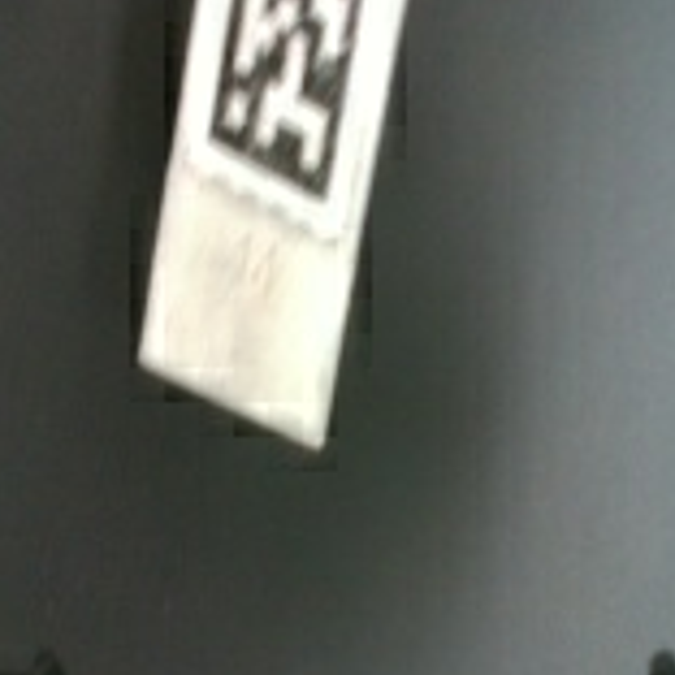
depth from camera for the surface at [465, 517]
5.6 in

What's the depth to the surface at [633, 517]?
5.7 in

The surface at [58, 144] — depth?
5.2 in

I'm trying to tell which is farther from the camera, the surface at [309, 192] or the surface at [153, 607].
the surface at [153, 607]

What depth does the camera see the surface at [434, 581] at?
5.6 in

